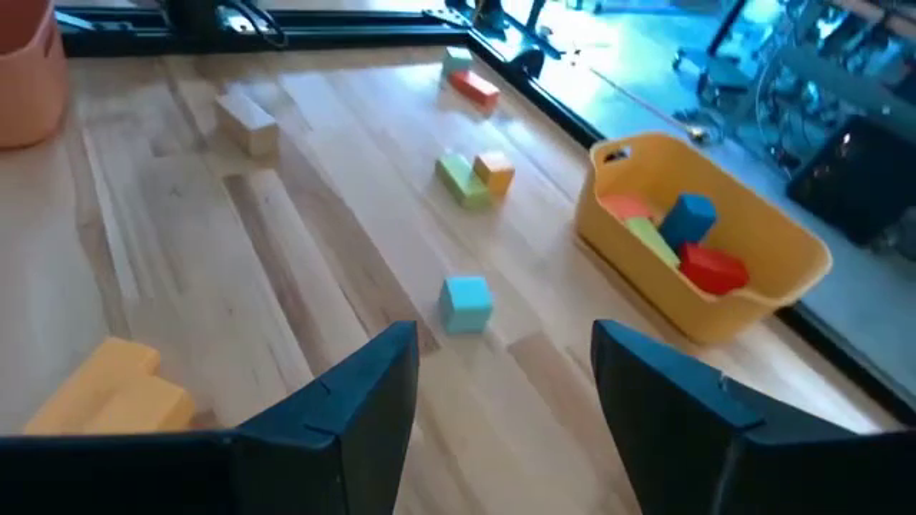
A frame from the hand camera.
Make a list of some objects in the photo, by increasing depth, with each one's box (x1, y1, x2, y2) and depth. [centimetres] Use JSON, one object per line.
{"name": "natural wooden block", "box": [83, 376, 195, 435], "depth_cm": 23.2}
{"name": "natural wooden block", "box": [23, 338, 160, 435], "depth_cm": 25.4}
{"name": "light blue cube", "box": [439, 276, 492, 335], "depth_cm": 32.7}
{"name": "pink plastic bin", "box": [0, 0, 67, 149], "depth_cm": 35.2}
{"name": "natural wooden block", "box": [216, 93, 279, 157], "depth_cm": 40.4}
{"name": "yellow plastic bin", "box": [577, 133, 832, 343], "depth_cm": 41.8}
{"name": "red block", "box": [678, 243, 749, 295], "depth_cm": 41.9}
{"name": "dark blue block", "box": [658, 193, 717, 252], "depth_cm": 42.3}
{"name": "green block", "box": [624, 217, 680, 268], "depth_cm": 43.8}
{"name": "natural wooden block", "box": [474, 152, 515, 196], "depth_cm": 44.7}
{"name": "green block", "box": [437, 153, 491, 209], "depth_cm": 45.6}
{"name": "red block", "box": [598, 195, 654, 222], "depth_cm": 46.4}
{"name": "orange block", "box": [448, 70, 500, 112], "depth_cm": 58.9}
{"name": "light blue cube", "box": [442, 47, 472, 76], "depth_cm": 60.5}

